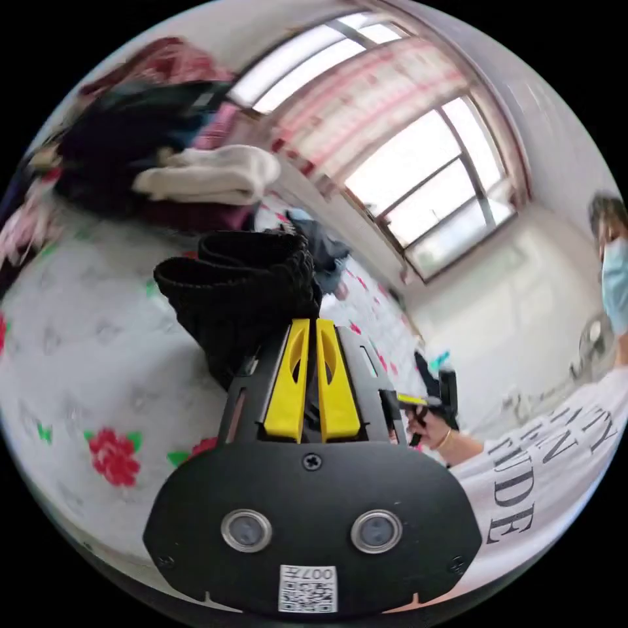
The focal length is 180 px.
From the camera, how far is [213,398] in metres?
0.266

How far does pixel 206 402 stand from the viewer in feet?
0.835

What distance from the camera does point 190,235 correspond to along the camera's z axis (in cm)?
45.2

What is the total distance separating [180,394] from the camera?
236 millimetres
